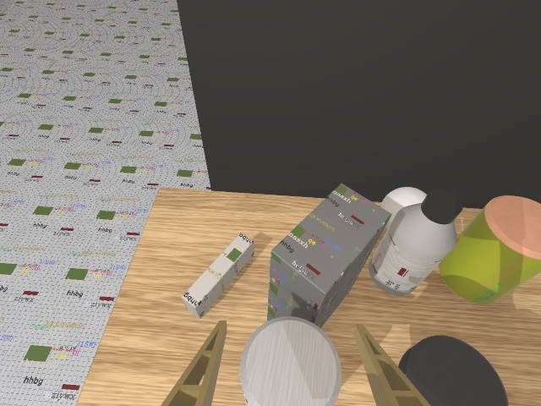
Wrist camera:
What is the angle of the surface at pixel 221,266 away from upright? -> roughly 90°
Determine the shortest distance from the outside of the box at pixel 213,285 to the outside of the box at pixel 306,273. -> roughly 6 cm
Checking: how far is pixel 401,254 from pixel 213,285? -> roughly 19 cm
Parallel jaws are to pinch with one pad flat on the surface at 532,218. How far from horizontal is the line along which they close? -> roughly 90°
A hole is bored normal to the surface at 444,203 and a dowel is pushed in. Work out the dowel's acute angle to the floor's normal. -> roughly 0°
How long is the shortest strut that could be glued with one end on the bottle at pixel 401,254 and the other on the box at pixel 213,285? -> roughly 14 cm
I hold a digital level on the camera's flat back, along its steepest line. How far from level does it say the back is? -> roughly 39°
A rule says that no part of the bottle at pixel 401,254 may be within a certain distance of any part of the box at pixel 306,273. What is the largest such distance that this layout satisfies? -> roughly 3 cm
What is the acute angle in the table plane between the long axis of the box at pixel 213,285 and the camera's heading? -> roughly 33°
